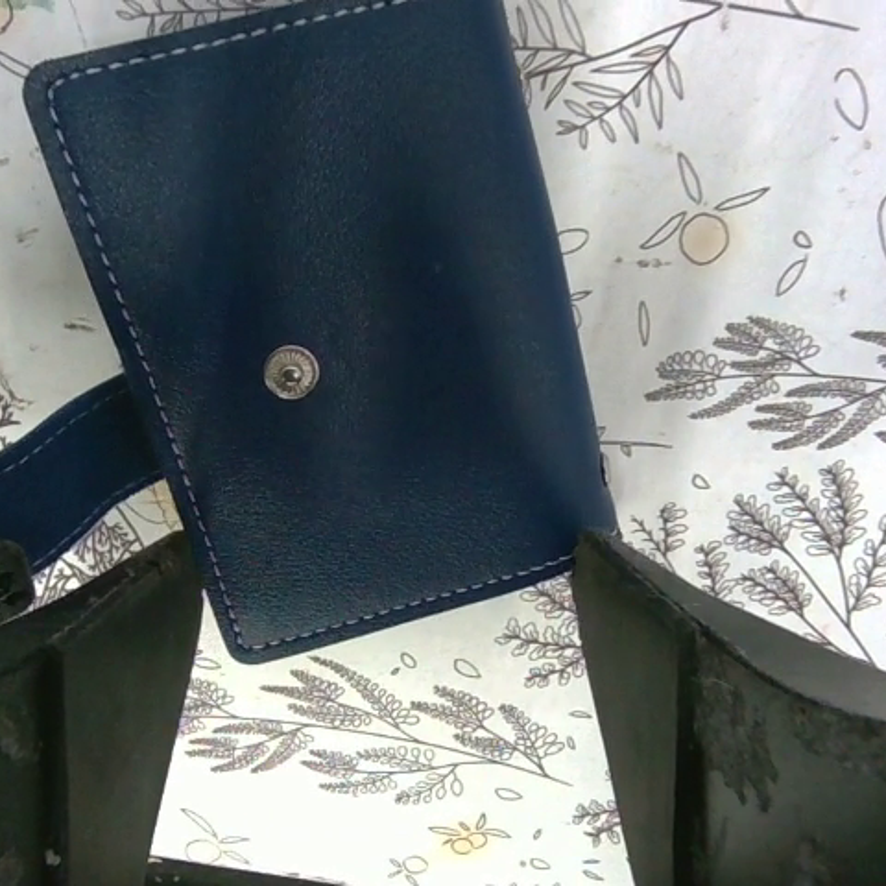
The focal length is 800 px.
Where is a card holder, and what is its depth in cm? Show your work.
Position in the image: (288, 148)
Edges: (124, 368), (561, 266)
Size in the image = √((561 - 124)² + (368 - 266)²) = 449 px
Real size ≈ 7.3 cm
Distance = focal length × real size / size in the image = 800 × 7.3 / 449 = 13.0 cm
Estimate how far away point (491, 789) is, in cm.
18.8
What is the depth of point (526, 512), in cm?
14.3
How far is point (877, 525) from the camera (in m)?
0.167
